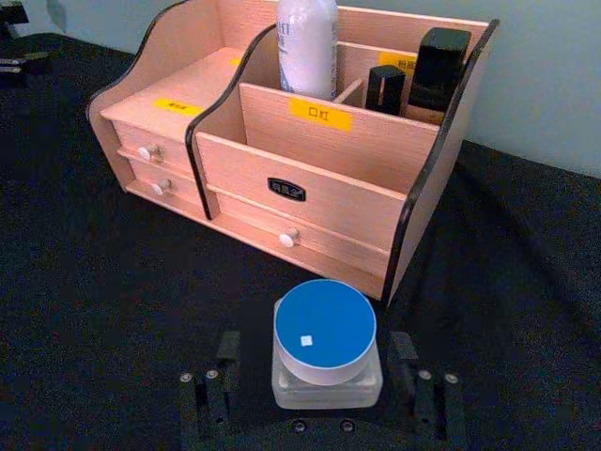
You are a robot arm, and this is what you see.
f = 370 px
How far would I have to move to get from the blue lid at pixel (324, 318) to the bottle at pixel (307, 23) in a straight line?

Measured in 3D, the distance from the blue lid at pixel (324, 318) to the bottle at pixel (307, 23) is 19.5 cm.

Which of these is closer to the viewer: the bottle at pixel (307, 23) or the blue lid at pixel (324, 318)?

In the depth comparison of the bottle at pixel (307, 23) and the blue lid at pixel (324, 318), the closer one is the blue lid.

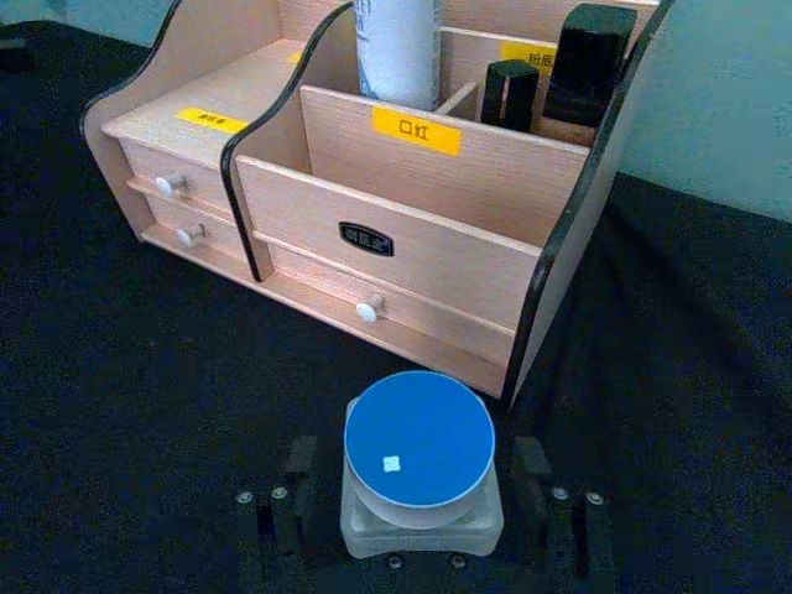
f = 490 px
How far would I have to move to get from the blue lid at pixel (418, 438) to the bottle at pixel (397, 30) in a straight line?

Measured in 3D, the distance from the blue lid at pixel (418, 438) to the bottle at pixel (397, 30) is 19.0 cm.

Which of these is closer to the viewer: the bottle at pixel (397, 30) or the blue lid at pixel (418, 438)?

In the depth comparison of the bottle at pixel (397, 30) and the blue lid at pixel (418, 438), the closer one is the blue lid.

